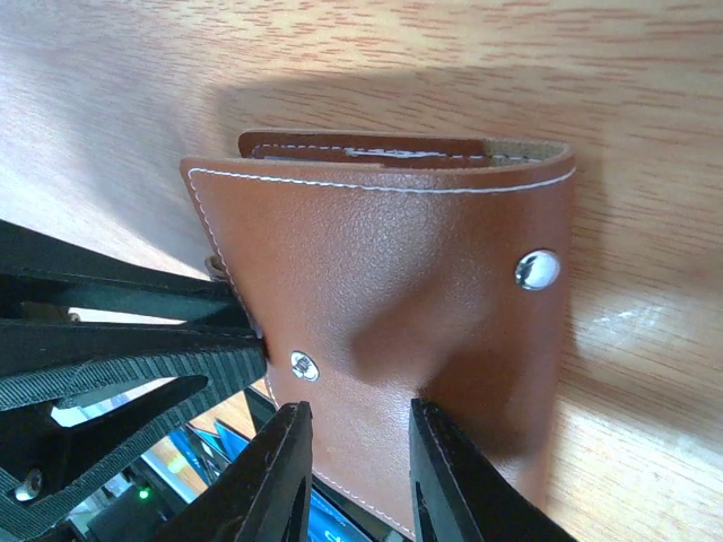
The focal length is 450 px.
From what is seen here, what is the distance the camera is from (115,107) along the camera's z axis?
0.137 meters

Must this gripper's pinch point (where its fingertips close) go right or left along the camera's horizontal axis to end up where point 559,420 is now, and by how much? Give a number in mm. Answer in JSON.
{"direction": "right", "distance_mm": 40}

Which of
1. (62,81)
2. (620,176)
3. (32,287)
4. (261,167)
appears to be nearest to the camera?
(620,176)

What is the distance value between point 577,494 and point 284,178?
0.090m

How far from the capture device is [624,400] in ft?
0.252

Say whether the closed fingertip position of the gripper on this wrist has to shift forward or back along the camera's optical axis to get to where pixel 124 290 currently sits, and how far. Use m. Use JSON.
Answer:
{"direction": "forward", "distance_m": 0.020}

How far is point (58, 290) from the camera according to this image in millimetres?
112

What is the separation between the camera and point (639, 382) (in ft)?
0.240

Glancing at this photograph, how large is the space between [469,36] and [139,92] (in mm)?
100

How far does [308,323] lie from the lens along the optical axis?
0.099m

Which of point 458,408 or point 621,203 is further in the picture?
point 458,408

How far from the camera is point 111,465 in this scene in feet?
0.379

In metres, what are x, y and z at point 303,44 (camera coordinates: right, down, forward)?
(-0.010, -0.041, 0.082)

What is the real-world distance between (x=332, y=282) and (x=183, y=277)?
57 millimetres

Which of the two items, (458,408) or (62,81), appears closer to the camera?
(458,408)

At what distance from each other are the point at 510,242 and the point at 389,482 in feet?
0.263

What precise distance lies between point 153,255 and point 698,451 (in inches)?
6.91

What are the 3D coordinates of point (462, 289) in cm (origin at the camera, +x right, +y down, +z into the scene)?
(1.7, 0.4, 7.2)

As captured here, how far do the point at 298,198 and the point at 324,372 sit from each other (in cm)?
4.5

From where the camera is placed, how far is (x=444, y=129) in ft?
0.239

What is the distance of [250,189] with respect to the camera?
0.088m

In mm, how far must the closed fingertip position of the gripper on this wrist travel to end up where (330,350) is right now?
17

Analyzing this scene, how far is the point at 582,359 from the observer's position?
0.078m

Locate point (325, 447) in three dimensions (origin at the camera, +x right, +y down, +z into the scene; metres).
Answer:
(-0.009, 0.051, 0.124)

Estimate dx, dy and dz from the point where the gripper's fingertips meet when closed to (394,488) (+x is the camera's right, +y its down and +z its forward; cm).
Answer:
(0.9, 2.4, 2.0)

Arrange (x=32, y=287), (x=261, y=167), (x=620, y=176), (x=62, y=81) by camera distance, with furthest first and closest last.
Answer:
1. (x=62, y=81)
2. (x=32, y=287)
3. (x=261, y=167)
4. (x=620, y=176)
